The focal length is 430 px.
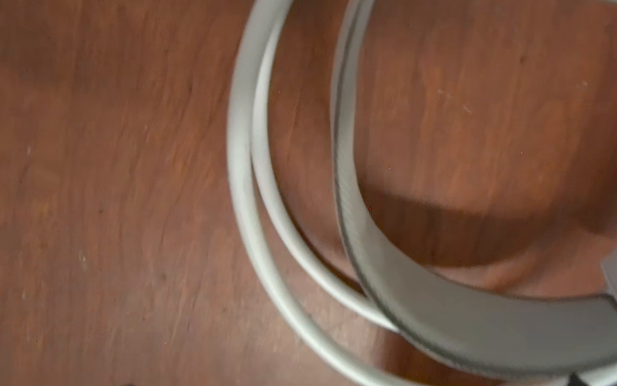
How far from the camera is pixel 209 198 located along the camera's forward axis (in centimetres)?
16.6

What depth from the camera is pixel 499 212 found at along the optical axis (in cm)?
17.6

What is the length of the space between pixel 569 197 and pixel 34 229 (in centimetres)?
21.0

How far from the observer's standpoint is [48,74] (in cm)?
14.9

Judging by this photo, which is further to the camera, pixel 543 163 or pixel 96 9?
pixel 543 163

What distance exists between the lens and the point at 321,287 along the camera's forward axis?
0.180m

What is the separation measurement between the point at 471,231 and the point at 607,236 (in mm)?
66

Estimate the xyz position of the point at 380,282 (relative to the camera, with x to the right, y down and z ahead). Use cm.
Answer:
(2.6, 2.9, 15.4)

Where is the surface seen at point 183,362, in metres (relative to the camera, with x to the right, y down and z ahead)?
(-0.049, 0.063, 0.188)

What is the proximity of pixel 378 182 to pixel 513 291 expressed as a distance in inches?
3.19

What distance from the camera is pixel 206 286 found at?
0.178 metres

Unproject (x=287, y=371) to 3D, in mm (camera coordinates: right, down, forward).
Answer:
(-8, 70, 193)

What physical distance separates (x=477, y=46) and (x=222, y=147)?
0.333 feet

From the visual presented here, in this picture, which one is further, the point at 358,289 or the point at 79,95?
the point at 358,289

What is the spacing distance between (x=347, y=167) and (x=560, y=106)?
9.0 cm

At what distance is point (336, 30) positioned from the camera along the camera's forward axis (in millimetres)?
149

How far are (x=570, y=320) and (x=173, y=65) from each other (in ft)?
0.549

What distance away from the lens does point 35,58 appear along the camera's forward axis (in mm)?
148

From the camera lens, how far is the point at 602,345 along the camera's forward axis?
0.145 m

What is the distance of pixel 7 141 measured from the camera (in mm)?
156
